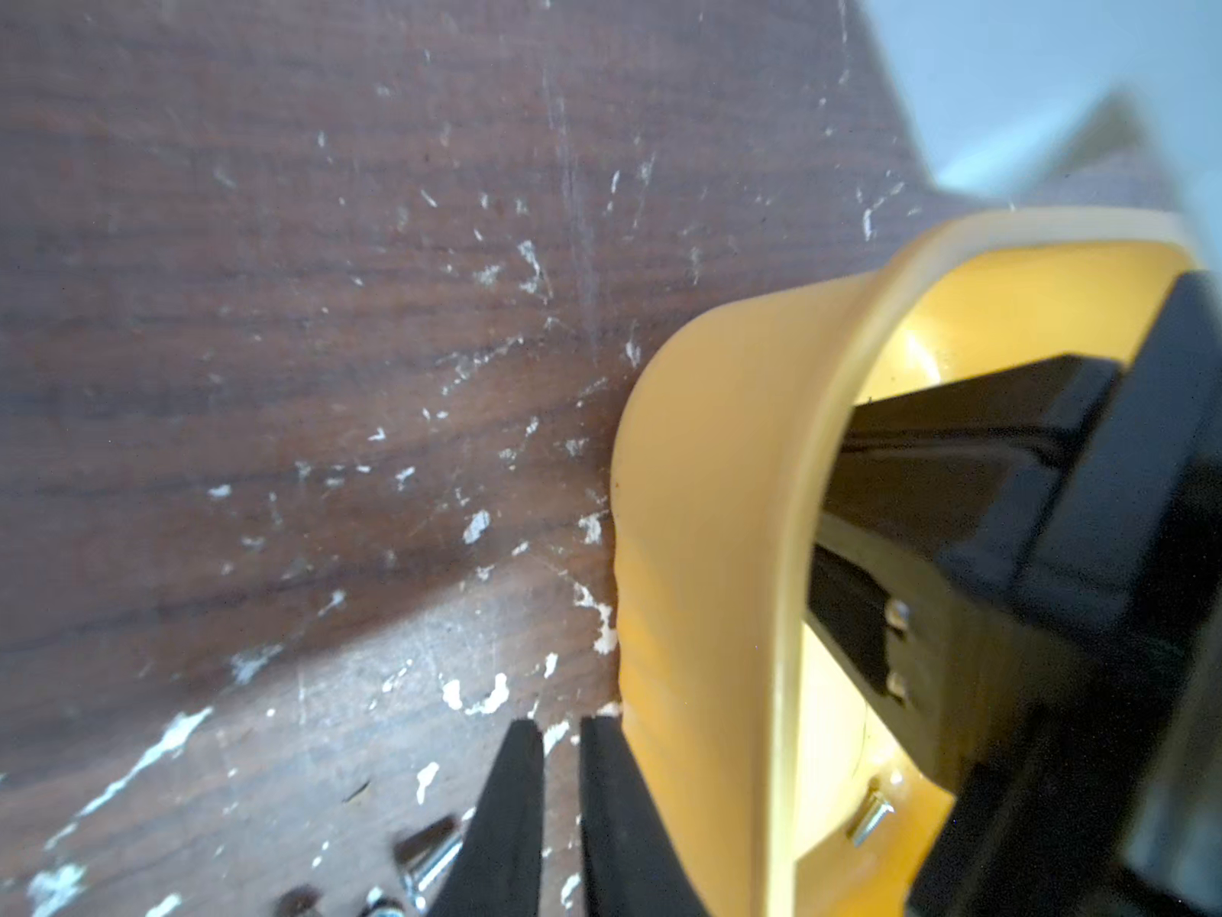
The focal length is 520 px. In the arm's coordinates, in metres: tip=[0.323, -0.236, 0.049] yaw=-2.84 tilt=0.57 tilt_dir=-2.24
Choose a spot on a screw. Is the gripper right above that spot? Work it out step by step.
Screw: pixel (428, 864)
Spot straight below the gripper: (486, 652)
Gap right in the picture ≈ -0.015 m
Gap up in the picture ≈ -0.050 m
Picture right, in the arm's axes = (cos(yaw), sin(yaw)) = (cos(-2.84), sin(-2.84)) = (-0.955, -0.297)
Picture up, in the arm's axes = (-sin(yaw), cos(yaw)) = (0.297, -0.955)
Move = gap right * picture right + gap up * picture up = -0.015 * (-0.955, -0.297) + (-0.050) * (0.297, -0.955) = (-0.001, 0.052) m
Goal = tip + move = (0.323, -0.236) + (-0.001, 0.052) = (0.322, -0.184) m
Distance to move = sqrt((-0.001)^2 + 0.052^2) = 0.052 m
Lined up (within 0.02 m)? 0.052 >= 0.02, so no
